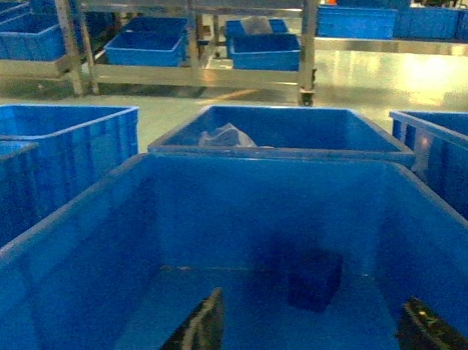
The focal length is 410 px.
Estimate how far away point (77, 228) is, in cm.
31.7
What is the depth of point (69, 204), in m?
0.324
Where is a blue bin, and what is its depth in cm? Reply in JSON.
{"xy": [350, 129], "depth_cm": 88.4}
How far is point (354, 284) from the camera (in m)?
0.504
